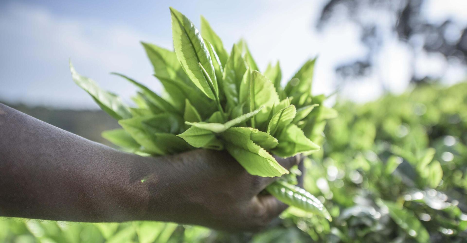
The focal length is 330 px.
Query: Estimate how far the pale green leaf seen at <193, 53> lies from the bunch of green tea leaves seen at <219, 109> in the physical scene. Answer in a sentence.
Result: It's about 5.8 centimeters.
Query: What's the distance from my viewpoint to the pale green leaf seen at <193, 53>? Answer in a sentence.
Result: The depth is 21.3 centimeters.
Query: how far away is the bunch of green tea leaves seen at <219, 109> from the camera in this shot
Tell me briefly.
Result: Depth: 25.7 centimeters.
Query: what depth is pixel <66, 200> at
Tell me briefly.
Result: 21.6 centimeters, roughly.
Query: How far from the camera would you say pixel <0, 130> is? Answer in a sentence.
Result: That's 20.1 centimeters.
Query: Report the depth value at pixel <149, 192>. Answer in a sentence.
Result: It's 24.5 centimeters away.
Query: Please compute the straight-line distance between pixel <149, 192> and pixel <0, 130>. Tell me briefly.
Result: Somewhere around 10.3 centimeters.
